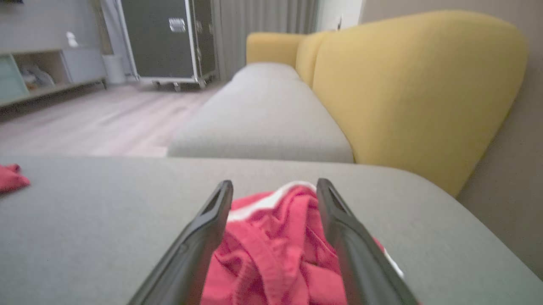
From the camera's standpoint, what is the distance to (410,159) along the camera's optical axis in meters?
0.546

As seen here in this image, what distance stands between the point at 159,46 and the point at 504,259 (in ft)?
9.336

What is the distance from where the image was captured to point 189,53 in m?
2.235

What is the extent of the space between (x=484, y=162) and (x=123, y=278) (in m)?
0.814

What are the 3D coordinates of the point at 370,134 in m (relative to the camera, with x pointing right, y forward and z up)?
(0.274, 0.579, 0.099)

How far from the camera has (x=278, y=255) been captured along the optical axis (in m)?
0.173

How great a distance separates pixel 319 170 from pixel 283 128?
264 millimetres

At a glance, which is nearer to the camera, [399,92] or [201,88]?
[399,92]

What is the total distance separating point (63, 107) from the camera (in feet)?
6.133

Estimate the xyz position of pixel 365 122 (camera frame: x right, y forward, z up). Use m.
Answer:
(0.271, 0.605, 0.137)

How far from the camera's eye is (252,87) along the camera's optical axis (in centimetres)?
108.7

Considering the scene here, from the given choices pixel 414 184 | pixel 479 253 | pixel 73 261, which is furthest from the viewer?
pixel 414 184

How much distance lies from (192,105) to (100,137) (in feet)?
2.875

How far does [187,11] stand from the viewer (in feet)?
6.675

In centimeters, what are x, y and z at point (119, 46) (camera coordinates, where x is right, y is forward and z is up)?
(-224.6, 299.2, 182.3)

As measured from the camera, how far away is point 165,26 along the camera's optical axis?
209.9 cm

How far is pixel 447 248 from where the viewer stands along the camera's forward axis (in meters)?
0.258

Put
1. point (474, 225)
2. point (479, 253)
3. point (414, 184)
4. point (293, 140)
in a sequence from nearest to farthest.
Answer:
point (479, 253), point (474, 225), point (414, 184), point (293, 140)

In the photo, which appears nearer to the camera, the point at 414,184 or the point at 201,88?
the point at 414,184

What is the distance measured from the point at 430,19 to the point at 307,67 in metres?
1.219

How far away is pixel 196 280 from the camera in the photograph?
64mm

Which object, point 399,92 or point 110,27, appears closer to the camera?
point 399,92

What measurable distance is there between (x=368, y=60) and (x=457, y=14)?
0.232 meters
